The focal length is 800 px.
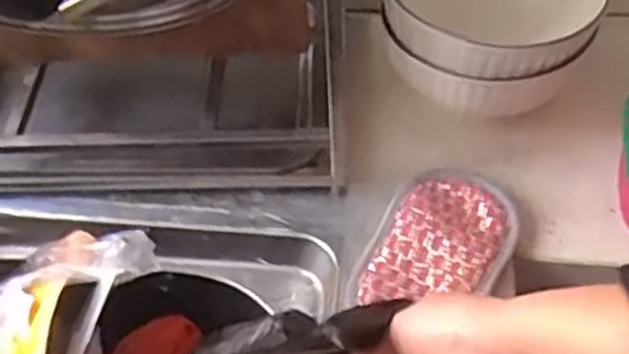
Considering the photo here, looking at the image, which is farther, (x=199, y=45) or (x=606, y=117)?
(x=606, y=117)

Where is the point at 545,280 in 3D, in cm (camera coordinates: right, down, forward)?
(15.4, 6.9, 54.7)

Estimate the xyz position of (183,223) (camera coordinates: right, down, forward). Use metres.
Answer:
(-0.096, 0.034, 0.579)

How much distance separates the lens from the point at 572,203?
57.1 centimetres

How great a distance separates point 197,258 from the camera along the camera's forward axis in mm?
584

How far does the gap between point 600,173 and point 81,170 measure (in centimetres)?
37.7

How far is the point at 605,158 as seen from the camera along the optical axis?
596 millimetres

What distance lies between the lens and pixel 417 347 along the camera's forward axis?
0.404 metres

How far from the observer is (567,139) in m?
0.627

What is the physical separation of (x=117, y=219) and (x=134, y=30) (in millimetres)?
139

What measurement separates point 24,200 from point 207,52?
0.583 ft

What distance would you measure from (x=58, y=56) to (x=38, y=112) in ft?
0.198

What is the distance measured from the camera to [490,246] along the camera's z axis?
533 mm

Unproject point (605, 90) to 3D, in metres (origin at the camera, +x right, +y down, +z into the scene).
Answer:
(0.234, -0.070, 0.662)

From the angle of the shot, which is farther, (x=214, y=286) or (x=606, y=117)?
(x=606, y=117)

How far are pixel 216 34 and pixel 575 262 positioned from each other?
0.291 m

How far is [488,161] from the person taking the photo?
606 millimetres

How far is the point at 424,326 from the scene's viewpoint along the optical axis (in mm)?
407

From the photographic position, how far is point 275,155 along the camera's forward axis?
57.0cm

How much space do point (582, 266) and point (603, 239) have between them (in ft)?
0.082

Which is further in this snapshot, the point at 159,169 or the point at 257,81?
the point at 257,81
